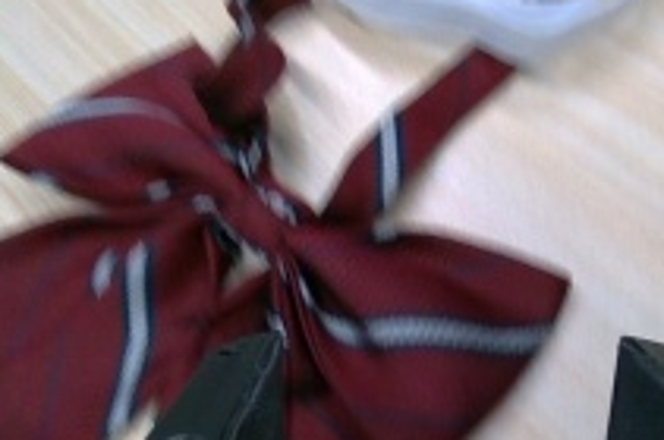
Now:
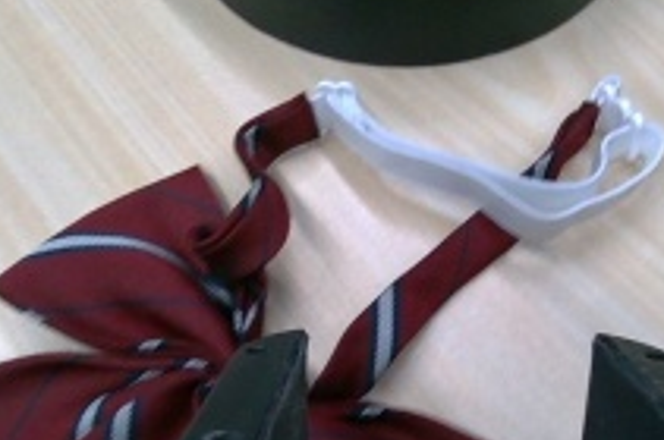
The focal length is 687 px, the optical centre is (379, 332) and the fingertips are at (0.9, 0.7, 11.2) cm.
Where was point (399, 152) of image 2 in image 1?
out of view
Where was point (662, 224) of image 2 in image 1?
[661, 41]
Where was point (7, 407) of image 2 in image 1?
[25, 271]
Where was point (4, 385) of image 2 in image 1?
[21, 253]
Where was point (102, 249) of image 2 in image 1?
[100, 118]
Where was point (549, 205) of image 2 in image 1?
[544, 23]
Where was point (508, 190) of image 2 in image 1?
[501, 13]
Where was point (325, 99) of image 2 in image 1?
out of view
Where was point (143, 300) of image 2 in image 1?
[148, 155]
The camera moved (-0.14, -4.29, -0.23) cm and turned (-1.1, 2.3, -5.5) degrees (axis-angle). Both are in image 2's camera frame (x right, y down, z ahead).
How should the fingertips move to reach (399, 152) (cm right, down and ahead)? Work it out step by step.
Same point in image 1: out of view, so can't triangulate
Depth by eye ≈ 17.2 cm
Right of the camera = (x - centre x) · depth / focal length = (399 - 379) · 17.2 / 687 = 0.5 cm
Down from the camera = (y - centre y) · depth / focal length = (152 - 332) · 17.2 / 687 = -4.5 cm
From the fingertips = (right, down, depth) - fingertips = (0.5, -4.5, 17.2) - (0.9, 0.7, 11.2) = (-0.4, -5.2, 6.0) cm
Is that point where the fingertips would close? no
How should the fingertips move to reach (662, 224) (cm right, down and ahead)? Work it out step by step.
Same point in image 1: (661, 41)
Lens distortion: small
With the camera's turn undone = (661, 41) rotated by (1.1, -2.3, 5.5) degrees = (658, 57)
Disparity in y = 57 - 224 = -167 px
Pixels from centre = 57 - 332 = -275 px
Depth = (focal length · move down - pixels from centre · move ahead) / disparity = (687 · (-4.29) - (-275) · (-0.23)) / (-167) = (-2947.23 - 63.25) / (-167) = -3010.48 / (-167) = 18.0 cm
Right of the camera = (x - centre x) · depth / focal length = (662 - 379) · 18.0 / 687 = 7.4 cm
Down from the camera = (y - centre y) · depth / focal length = (224 - 332) · 18.0 / 687 = -2.8 cm
From the fingertips = (right, down, depth) - fingertips = (7.4, -2.8, 18.0) - (0.9, 0.7, 11.2) = (6.5, -3.5, 6.8) cm
Is that point where the fingertips would close? no
